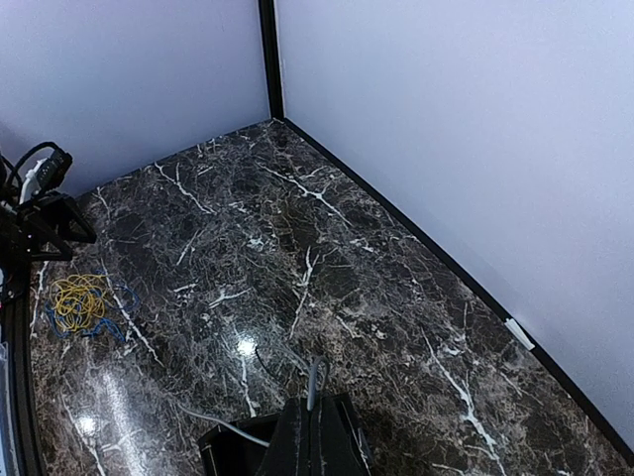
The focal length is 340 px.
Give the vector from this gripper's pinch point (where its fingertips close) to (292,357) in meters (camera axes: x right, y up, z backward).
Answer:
(-0.020, -0.108, -0.345)

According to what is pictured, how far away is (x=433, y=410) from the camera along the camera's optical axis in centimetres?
37.5

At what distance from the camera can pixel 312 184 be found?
684mm

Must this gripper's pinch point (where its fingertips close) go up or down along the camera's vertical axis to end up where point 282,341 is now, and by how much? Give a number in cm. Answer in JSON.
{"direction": "down", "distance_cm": 9.0}

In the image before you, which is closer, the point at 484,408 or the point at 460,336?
the point at 484,408

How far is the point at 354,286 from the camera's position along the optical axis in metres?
0.513

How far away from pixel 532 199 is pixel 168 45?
79.5cm

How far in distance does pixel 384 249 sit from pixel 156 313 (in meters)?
0.388

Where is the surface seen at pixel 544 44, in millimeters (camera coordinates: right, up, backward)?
(260, 213, -267)

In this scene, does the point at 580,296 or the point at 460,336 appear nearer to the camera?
the point at 580,296

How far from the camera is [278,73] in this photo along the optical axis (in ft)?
2.784

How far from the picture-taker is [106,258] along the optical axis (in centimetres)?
57.1

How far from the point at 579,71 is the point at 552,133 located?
8.3cm

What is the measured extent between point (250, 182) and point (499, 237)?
0.490 meters

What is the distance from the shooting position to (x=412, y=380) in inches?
15.99

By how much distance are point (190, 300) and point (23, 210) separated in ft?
0.940

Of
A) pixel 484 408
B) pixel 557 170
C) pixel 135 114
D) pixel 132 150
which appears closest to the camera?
pixel 557 170

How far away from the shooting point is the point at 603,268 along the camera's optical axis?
302 millimetres

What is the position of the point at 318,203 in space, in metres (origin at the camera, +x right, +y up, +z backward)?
(0.021, 0.067, -0.645)

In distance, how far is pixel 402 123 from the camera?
0.535 metres

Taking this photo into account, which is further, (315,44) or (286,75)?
(286,75)

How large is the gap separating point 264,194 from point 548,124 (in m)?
0.513

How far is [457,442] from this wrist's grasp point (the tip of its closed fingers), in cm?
37.0

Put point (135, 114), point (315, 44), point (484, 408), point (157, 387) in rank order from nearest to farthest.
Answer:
point (484, 408) < point (157, 387) < point (315, 44) < point (135, 114)

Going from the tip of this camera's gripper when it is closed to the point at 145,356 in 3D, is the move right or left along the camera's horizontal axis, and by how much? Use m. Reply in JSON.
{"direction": "left", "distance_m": 0.238}

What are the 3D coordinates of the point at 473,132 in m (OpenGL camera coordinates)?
(0.230, 0.148, -0.419)

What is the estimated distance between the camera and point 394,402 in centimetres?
38.8
